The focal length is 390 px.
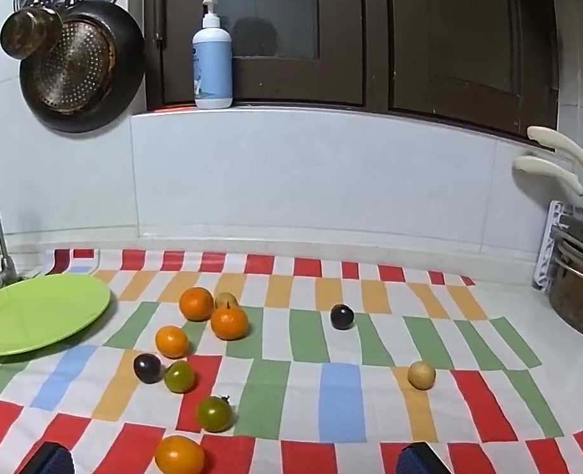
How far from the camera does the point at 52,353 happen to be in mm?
357

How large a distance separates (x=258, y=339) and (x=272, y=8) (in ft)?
1.780

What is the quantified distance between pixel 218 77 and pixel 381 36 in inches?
11.17

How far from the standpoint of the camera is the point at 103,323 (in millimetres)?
429

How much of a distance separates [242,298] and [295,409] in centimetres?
22.1

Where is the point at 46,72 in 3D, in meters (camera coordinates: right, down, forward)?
(-0.362, -0.285, 0.496)

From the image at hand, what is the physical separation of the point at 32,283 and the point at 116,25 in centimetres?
41.3

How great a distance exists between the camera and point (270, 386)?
1.107 feet

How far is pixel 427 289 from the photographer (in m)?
0.574

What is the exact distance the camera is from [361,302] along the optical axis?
1.704ft

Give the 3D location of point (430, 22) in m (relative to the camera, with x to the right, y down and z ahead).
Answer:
(0.251, -0.389, 0.593)

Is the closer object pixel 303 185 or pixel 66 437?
pixel 66 437

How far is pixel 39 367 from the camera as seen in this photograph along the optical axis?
0.331 metres

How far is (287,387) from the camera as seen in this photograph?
339 millimetres

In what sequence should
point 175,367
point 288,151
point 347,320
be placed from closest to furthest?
point 175,367 < point 347,320 < point 288,151

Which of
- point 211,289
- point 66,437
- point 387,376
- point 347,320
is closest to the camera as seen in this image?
point 66,437

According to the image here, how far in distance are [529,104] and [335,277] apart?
51.6cm

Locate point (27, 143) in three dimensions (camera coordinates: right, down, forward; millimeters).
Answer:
(-448, -193, 569)

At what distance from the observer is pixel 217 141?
58.8 centimetres

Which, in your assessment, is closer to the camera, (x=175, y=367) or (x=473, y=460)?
(x=473, y=460)

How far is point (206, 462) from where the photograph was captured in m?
0.245

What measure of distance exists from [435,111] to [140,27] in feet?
1.657

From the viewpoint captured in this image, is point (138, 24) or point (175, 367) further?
point (138, 24)
